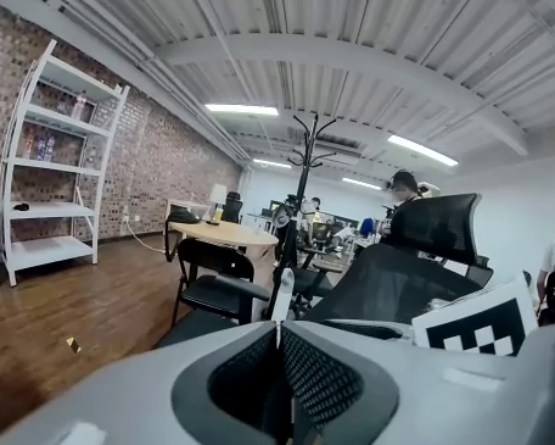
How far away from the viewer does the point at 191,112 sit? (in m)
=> 3.16
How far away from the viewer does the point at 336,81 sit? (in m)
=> 2.18
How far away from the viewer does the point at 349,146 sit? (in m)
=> 4.00
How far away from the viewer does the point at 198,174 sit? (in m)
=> 4.06
